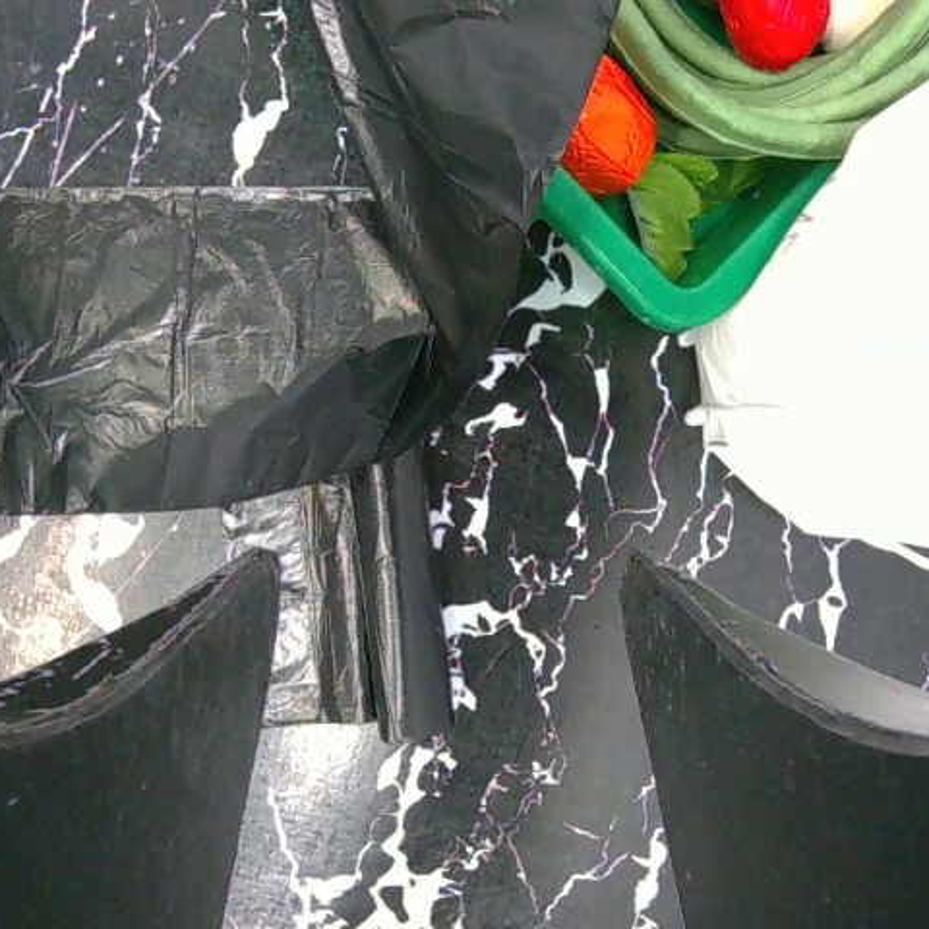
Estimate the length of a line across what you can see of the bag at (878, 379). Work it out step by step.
Real size ≈ 12.1 cm
Edge pixels: (878, 119), (878, 546)
Apparent size = 546 − 119 = 427 px
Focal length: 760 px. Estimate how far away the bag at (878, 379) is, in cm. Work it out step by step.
Distance from the camera = focal length × real size / apparent size = 760 × 12.1 / 427 = 21.5 cm
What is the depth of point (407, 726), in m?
0.268
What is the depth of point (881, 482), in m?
0.213
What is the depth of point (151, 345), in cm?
27.9
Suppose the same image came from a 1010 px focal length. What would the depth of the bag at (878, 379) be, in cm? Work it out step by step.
Distance from the camera = focal length × real size / apparent size = 1010 × 12.1 / 427 = 28.6 cm
